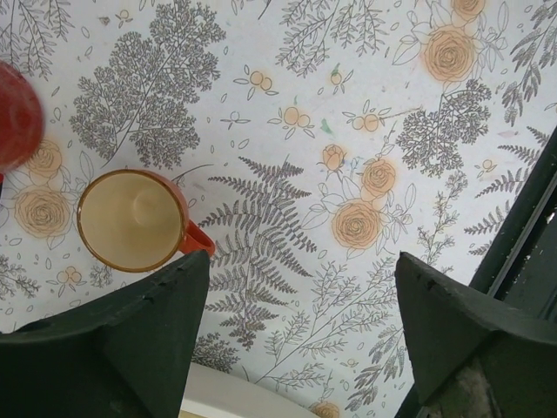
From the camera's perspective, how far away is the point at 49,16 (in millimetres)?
265

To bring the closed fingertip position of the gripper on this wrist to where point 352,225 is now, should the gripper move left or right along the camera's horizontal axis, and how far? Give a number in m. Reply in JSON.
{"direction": "right", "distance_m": 0.051}

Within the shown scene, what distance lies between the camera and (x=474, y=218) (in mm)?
297

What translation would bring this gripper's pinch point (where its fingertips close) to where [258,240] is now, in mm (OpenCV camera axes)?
(-24, 5, 148)

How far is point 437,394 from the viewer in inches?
3.83

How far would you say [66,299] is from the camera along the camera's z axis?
301mm

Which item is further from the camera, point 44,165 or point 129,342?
point 44,165

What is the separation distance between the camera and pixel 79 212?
235mm

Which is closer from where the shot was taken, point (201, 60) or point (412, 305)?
point (412, 305)

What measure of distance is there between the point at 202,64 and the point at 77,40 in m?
0.086

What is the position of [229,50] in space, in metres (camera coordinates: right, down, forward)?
(-0.035, -0.113, 0.271)

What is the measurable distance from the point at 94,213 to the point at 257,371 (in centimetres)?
18.3

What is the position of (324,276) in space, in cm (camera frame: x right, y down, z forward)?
(3.8, 5.5, 30.3)

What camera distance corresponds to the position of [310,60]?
0.897ft

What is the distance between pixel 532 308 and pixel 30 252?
0.416 m

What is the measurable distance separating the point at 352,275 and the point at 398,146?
11.0 centimetres

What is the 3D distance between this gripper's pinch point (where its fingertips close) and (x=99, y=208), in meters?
0.148

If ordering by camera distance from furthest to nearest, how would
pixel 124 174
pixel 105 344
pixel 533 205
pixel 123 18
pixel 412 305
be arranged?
1. pixel 533 205
2. pixel 123 18
3. pixel 124 174
4. pixel 412 305
5. pixel 105 344

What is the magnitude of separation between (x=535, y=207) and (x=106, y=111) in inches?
13.73

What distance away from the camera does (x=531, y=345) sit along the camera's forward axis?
2.21 inches

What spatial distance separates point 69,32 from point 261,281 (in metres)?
0.225

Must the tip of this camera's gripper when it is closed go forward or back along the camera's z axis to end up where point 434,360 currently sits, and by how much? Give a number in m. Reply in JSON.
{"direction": "back", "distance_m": 0.050}

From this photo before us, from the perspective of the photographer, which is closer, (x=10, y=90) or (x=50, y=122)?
(x=10, y=90)

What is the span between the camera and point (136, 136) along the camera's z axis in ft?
0.921

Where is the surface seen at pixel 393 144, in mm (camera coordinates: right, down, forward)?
(90, -50, 285)

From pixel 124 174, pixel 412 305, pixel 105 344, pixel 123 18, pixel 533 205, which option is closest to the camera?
pixel 105 344

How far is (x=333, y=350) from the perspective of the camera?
31.5 centimetres
